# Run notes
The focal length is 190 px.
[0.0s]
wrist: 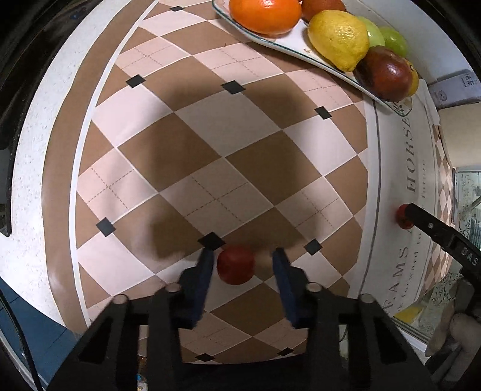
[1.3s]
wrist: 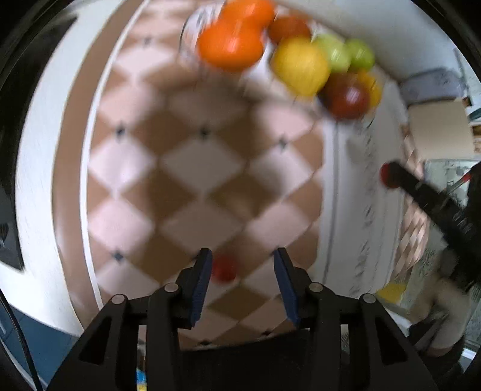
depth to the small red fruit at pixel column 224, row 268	16.5 cm
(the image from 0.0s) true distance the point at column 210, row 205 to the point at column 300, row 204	6.9 cm
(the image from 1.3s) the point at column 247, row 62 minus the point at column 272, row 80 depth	-4.4 cm
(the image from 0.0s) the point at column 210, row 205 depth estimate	12.6 cm
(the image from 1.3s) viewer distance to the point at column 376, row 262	27.1 cm
